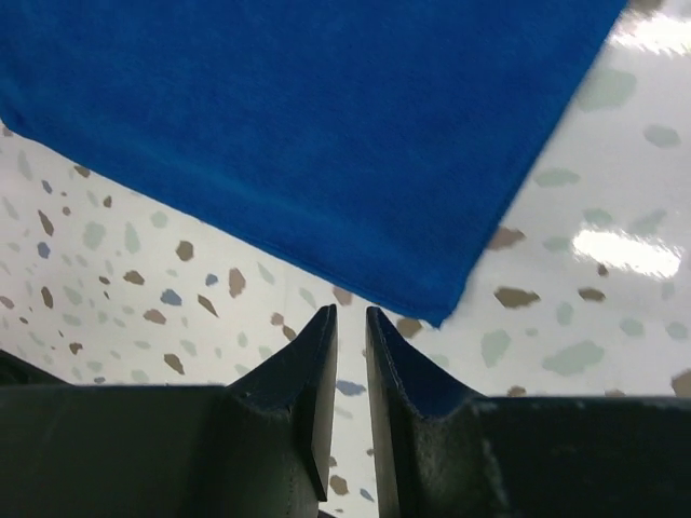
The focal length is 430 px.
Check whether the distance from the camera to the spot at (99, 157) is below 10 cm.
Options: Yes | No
No
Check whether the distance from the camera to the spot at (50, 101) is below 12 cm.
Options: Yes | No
No
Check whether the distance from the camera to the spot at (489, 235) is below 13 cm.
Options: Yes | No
No
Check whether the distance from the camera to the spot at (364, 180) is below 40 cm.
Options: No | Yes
Yes
